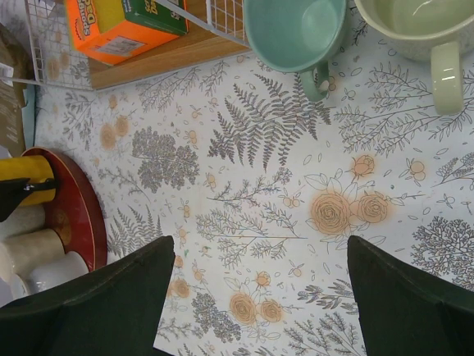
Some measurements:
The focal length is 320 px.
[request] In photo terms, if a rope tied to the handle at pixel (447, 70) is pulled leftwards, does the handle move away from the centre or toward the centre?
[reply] Toward the centre
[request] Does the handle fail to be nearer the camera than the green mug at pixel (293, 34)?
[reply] No
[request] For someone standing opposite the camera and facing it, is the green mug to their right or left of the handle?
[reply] Right
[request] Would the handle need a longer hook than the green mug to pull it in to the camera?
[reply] No
